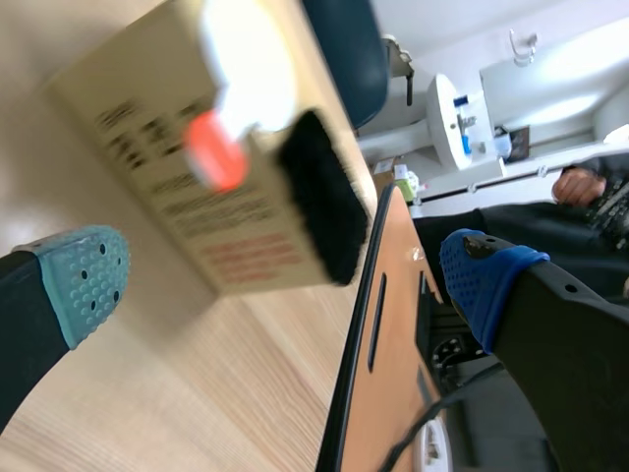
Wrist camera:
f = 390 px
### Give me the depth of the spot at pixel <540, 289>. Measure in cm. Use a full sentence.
The distance from the camera to the spot at pixel <540, 289> is 7.6 cm.

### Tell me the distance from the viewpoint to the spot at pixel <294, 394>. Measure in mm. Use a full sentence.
The camera sees the spot at pixel <294, 394> at a depth of 351 mm.

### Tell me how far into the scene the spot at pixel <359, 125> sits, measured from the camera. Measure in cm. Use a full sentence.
The z-distance from the camera to the spot at pixel <359, 125> is 63.0 cm.

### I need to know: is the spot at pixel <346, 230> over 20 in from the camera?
No.

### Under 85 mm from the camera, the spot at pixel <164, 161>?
No.

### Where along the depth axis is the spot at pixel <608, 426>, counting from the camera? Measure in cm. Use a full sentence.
The spot at pixel <608, 426> sits 6.1 cm from the camera.

